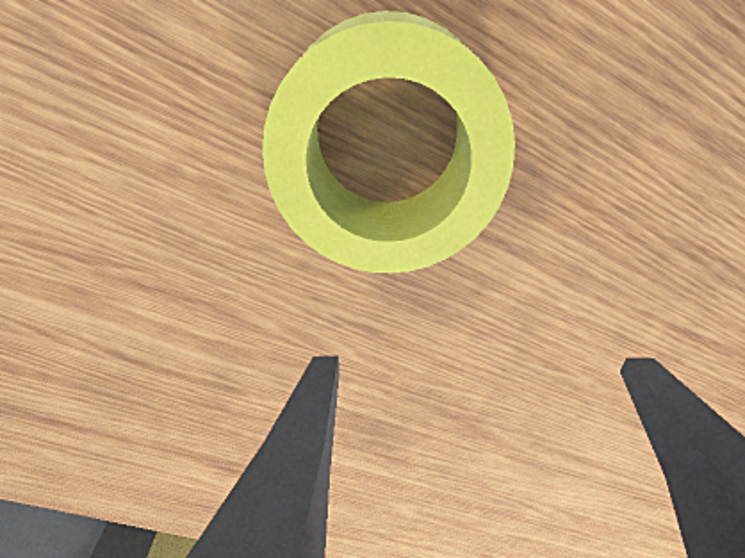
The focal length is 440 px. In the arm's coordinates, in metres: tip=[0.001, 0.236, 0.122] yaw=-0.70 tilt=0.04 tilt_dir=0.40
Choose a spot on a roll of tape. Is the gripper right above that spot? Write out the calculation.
Roll of tape: pixel (417, 216)
Where the gripper would land: (426, 150)
Gap right in the image ≈ -0.007 m
Gap up in the image ≈ -0.026 m
Image right, in the arm's axes = (cos(yaw), sin(yaw)) = (cos(-0.70), sin(-0.70)) = (0.765, -0.644)
Image up, in the arm's axes = (-sin(yaw), cos(yaw)) = (0.644, 0.765)
Move = gap right · image right + gap up · image up = -0.007 · (0.765, -0.644) + (-0.026) · (0.644, 0.765) = (-0.022, -0.015) m
New position = tip + move = (0.001, 0.236) + (-0.022, -0.015) = (-0.021, 0.221) m
Length of the move = √((-0.022)² + (-0.015)²) = 0.027 m
Lined up (within 0.02 m)? 0.027 ≥ 0.02, so no
